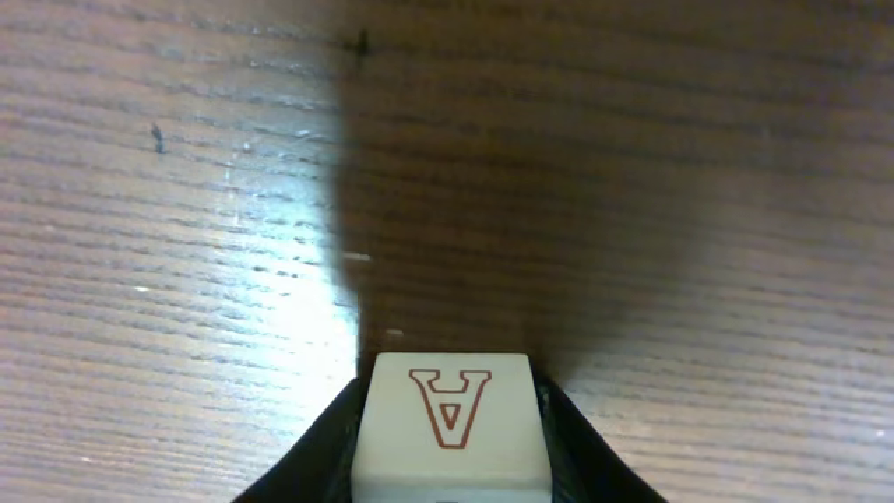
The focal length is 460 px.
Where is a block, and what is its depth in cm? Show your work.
Pixel: (451, 445)
Edges: (361, 428), (541, 428)
Apparent size = 541 - 361 = 180 px
Real size ≈ 3.0 cm
Depth = focal length × real size / apparent size = 460 × 3.0 / 180 = 7.7 cm
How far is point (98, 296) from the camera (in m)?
0.090
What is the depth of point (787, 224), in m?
0.077
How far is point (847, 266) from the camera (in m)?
0.080
